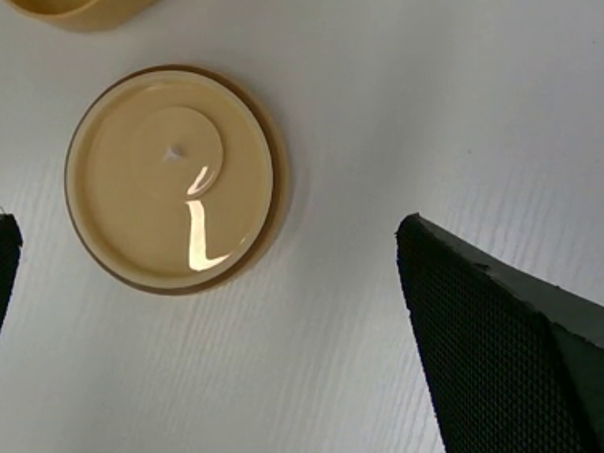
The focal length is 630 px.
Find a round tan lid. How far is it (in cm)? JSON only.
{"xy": [172, 177], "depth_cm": 30.4}
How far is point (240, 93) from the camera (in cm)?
30.1
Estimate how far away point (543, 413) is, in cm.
8.5
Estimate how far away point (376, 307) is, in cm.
28.7
